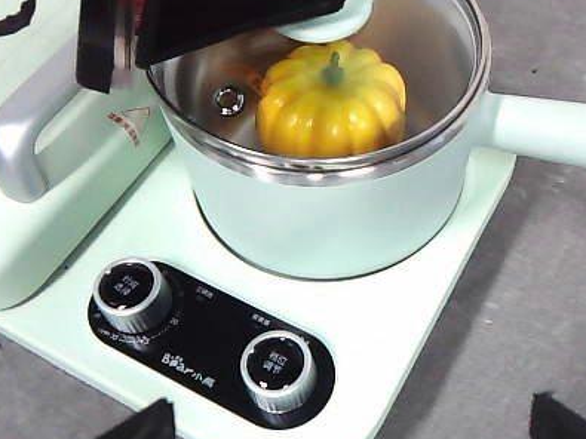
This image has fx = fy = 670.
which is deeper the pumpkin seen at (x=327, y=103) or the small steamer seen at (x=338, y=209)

The pumpkin

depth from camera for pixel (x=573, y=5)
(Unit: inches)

20.3 inches

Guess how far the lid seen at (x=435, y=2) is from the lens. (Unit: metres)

0.325 metres

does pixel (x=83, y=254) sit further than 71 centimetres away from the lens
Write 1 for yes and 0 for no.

0

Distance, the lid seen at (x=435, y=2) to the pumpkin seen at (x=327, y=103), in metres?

0.071 metres

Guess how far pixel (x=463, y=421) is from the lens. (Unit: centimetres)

34.7 centimetres

